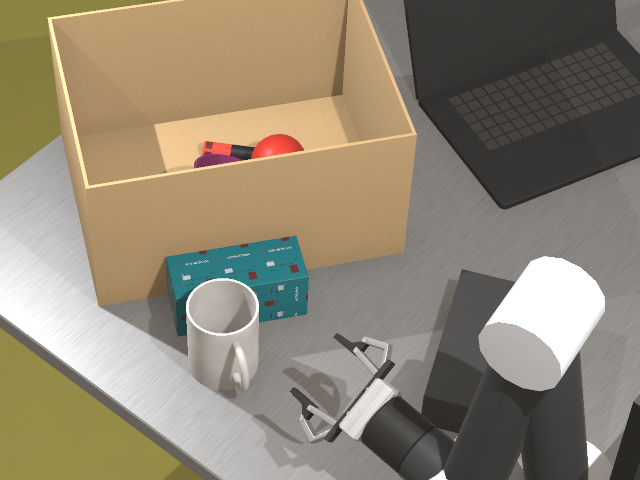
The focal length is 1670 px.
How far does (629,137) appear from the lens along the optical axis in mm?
2305

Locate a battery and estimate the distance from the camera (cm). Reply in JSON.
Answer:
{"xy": [228, 150], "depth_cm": 225.0}

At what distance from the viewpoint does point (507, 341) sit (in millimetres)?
1581

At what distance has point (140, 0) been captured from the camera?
3.659 m

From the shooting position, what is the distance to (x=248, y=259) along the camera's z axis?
6.747ft

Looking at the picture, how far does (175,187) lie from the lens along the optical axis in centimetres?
196.7

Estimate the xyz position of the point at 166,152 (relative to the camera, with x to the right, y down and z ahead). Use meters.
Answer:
(-0.209, -0.119, 2.270)

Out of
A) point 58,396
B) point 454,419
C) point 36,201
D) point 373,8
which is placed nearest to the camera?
point 454,419

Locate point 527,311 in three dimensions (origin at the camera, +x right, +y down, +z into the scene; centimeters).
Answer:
(19.5, 6.7, 156.7)

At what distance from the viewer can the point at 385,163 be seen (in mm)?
2030

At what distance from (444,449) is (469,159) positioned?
0.580 meters

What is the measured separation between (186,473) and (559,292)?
4.645 feet

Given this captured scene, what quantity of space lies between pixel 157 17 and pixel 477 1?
0.460 metres

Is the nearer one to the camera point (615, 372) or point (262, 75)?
point (615, 372)

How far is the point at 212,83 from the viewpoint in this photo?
2.272 meters

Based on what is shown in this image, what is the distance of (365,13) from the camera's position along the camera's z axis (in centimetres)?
214.2

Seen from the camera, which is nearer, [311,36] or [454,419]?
[454,419]

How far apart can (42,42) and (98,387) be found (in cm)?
168.8

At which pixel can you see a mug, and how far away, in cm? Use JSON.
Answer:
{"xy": [226, 350], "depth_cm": 196.1}
